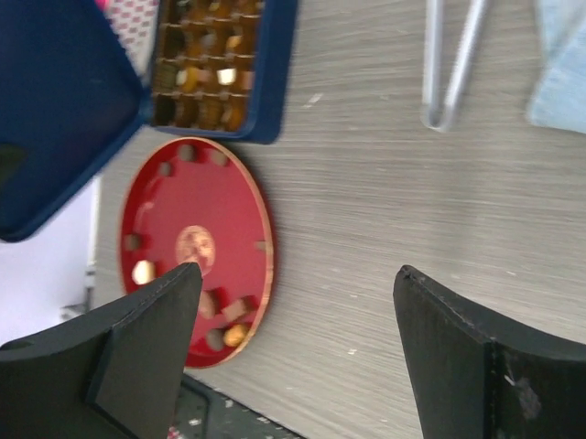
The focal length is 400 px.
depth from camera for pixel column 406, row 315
I'd say 0.130 meters.
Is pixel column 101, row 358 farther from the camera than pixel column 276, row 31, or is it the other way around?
Probably pixel column 276, row 31.
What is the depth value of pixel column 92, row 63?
It's roughly 0.326 meters from the lens.
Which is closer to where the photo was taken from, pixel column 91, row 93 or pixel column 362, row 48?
Pixel column 91, row 93 is nearer the lens.
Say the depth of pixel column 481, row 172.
It's 0.335 meters away.
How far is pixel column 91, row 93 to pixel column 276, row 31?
~0.198 meters
